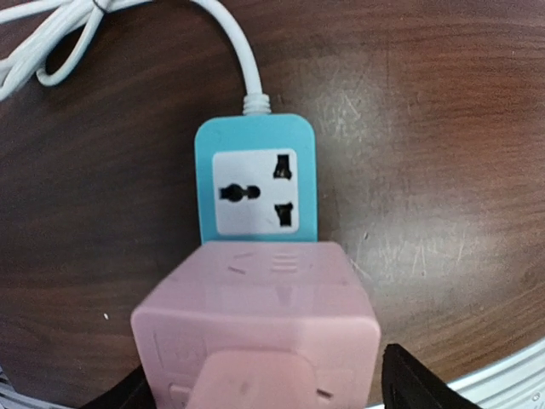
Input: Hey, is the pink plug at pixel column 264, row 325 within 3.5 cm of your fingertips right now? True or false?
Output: false
